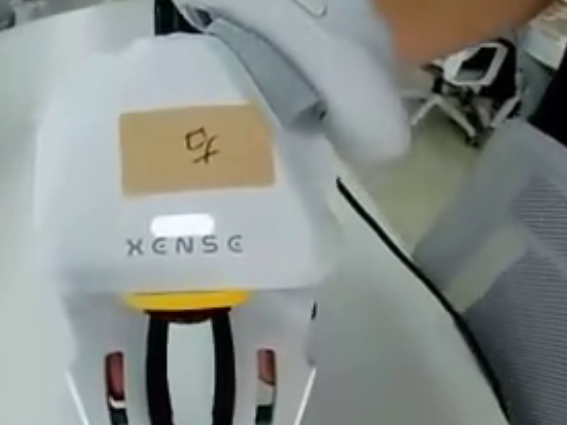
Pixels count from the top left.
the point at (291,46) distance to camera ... 0.079 meters
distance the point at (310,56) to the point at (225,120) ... 0.021 meters
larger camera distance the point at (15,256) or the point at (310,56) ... the point at (15,256)
